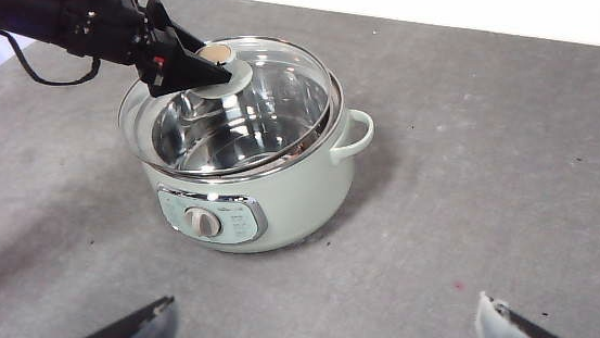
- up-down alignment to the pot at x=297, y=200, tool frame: Down: 100mm
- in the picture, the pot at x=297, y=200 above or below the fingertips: Above
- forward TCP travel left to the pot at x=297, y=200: 371mm
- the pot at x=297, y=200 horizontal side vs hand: Left
